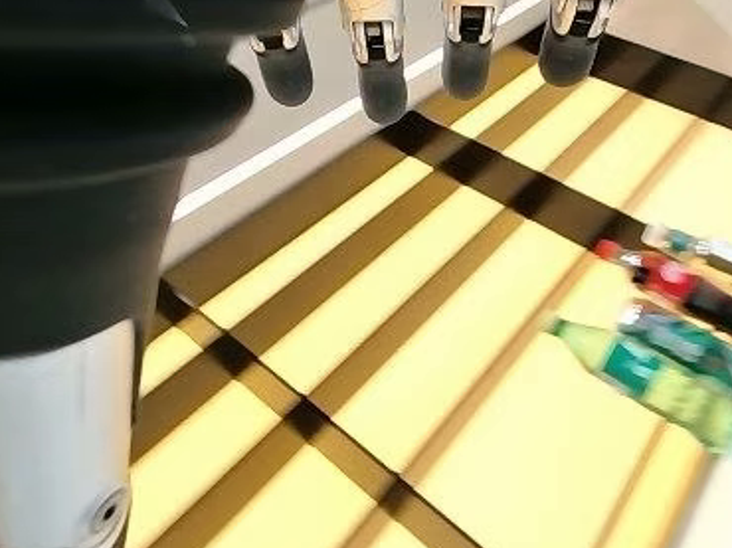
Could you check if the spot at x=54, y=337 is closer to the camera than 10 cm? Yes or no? yes
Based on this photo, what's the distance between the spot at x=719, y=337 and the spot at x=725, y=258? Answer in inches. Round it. Looks like 5 in.
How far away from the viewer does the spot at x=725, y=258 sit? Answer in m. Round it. Depth: 0.81 m.
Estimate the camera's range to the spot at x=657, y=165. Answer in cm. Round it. Looks like 115 cm.
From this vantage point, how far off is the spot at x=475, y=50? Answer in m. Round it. Close to 0.19 m.
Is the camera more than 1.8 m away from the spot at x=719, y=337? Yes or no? no
